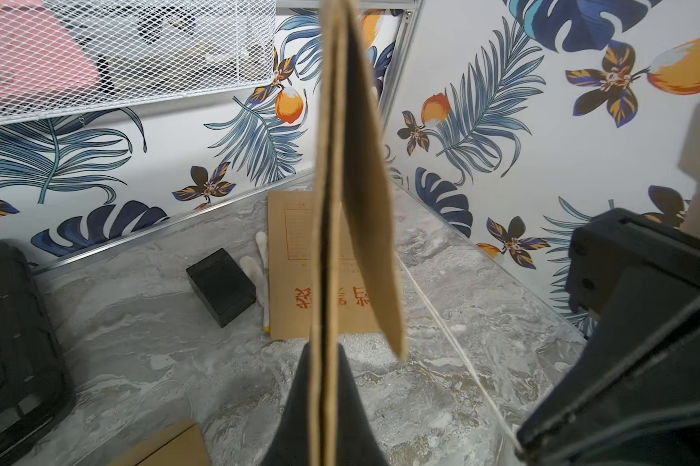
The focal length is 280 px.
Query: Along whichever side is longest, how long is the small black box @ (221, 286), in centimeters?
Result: 11 centimeters.
